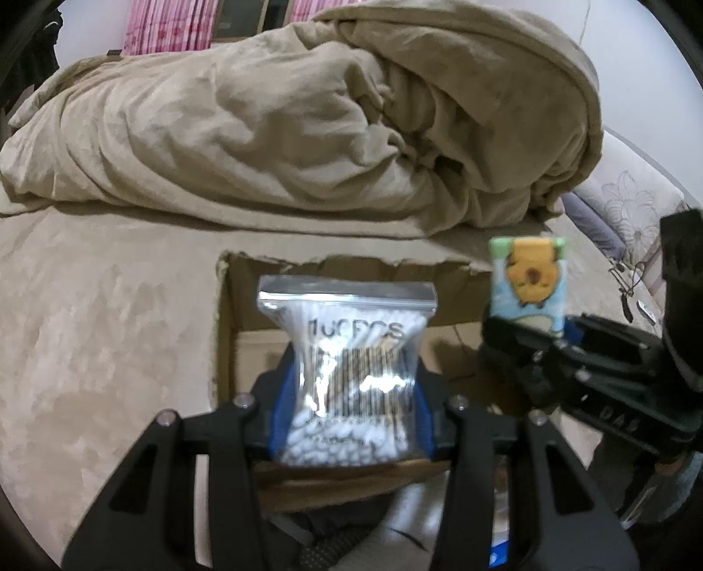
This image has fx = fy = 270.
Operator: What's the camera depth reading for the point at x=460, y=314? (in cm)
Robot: 23.4
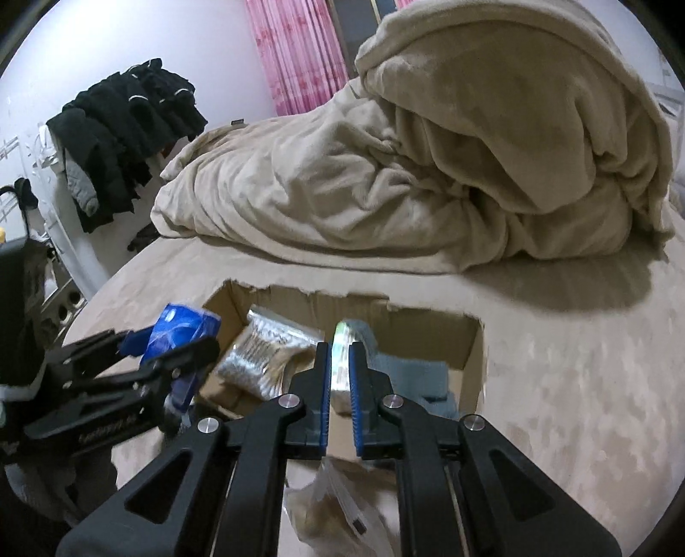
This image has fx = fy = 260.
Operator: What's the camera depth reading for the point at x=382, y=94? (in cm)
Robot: 27.0
